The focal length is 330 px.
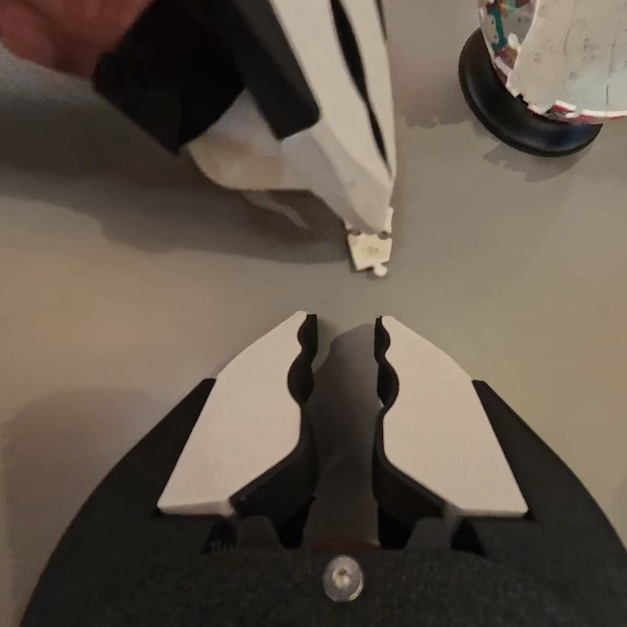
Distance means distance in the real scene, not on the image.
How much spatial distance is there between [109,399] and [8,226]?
81 mm

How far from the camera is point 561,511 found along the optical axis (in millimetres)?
54

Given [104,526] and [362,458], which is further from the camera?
[362,458]

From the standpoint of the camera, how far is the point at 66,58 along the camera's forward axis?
116mm

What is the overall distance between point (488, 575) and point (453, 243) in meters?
0.148

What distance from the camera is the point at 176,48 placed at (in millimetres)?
82

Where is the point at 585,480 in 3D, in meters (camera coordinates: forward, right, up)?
(0.135, 0.126, -0.077)

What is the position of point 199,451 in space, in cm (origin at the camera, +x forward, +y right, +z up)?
(7.2, -2.4, -3.0)

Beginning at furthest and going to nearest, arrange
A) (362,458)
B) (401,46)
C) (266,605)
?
1. (401,46)
2. (362,458)
3. (266,605)

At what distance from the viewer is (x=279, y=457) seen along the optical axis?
69mm

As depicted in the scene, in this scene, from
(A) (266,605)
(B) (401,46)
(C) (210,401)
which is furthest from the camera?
(B) (401,46)

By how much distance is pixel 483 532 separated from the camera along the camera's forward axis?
0.052 m

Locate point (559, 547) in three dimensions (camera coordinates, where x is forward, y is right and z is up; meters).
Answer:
(0.049, 0.042, -0.040)

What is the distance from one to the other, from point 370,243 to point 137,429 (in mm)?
125

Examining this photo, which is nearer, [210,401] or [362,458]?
[210,401]

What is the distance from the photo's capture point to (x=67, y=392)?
0.442 feet

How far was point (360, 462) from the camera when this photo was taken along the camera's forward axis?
133mm

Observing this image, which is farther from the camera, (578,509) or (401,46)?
(401,46)

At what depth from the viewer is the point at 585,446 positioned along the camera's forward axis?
14.0cm

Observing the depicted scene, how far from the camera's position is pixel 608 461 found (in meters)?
0.138

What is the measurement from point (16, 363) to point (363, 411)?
134 millimetres

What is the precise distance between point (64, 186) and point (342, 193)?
123 millimetres
